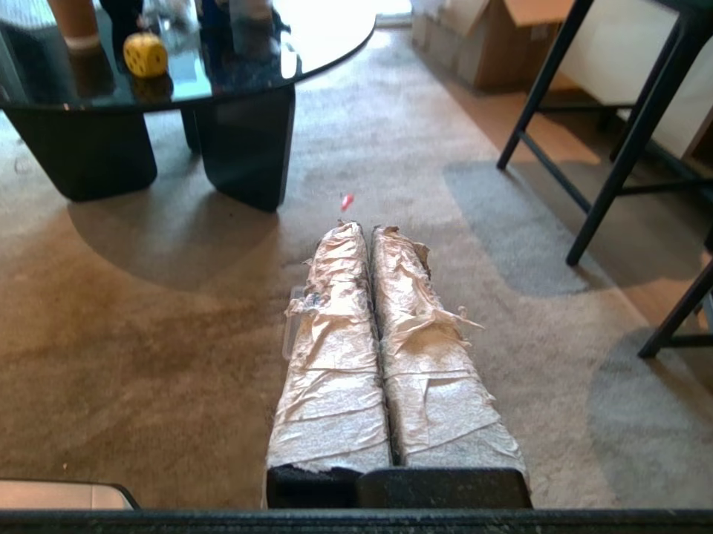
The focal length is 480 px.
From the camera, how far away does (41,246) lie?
3.526ft

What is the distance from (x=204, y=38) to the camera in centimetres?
89.5

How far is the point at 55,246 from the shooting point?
3.535 ft

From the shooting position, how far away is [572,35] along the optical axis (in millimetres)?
1142

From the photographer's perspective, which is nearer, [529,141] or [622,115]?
[529,141]

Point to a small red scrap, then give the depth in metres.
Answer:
(346, 201), 1.265 metres

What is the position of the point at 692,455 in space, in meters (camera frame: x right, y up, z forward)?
(0.562, -0.318, 0.837)

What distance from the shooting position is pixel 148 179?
4.073 feet

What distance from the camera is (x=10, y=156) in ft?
4.37

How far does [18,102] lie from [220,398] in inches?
22.31

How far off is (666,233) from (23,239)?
1.59 meters

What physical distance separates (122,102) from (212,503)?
0.62 meters

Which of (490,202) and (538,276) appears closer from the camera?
(538,276)

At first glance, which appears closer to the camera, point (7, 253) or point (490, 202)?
point (7, 253)

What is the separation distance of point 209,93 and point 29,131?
59.0 centimetres

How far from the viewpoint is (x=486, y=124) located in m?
1.62

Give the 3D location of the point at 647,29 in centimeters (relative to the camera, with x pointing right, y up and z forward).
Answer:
(79.5, 65.3, 136.9)

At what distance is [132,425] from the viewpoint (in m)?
0.79
